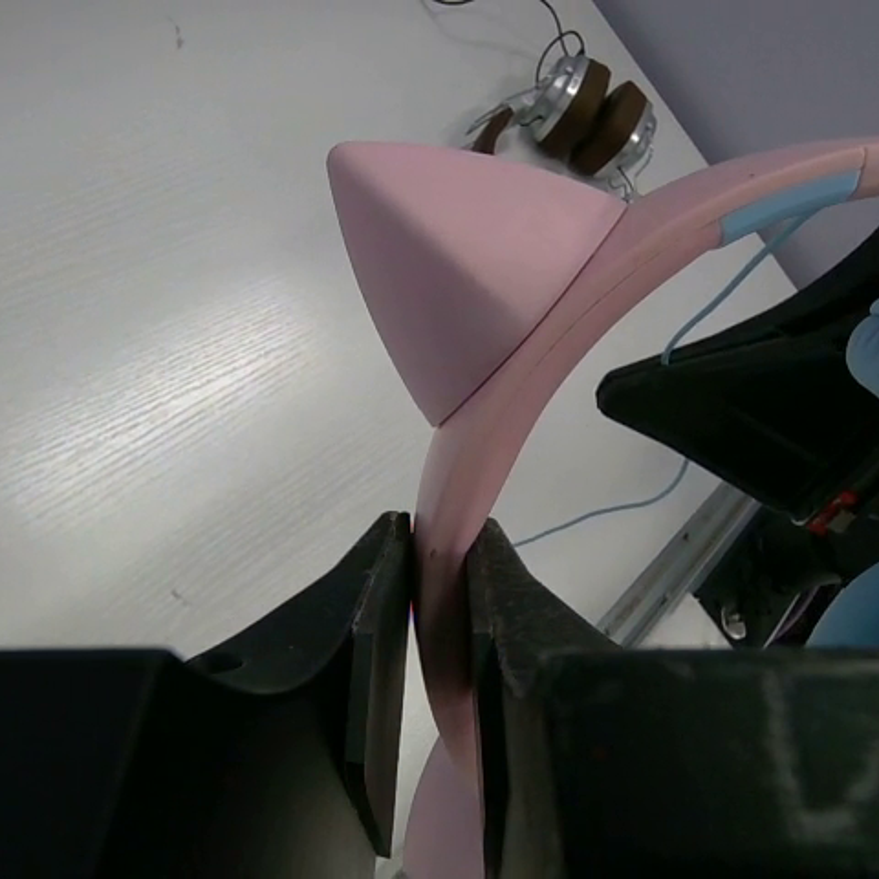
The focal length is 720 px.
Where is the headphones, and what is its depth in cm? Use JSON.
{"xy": [597, 129], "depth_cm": 59.9}
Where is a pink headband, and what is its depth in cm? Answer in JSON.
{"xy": [495, 266], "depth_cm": 11.4}
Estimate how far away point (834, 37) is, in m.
0.64
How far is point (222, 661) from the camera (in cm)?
7.5
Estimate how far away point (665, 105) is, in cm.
74.5
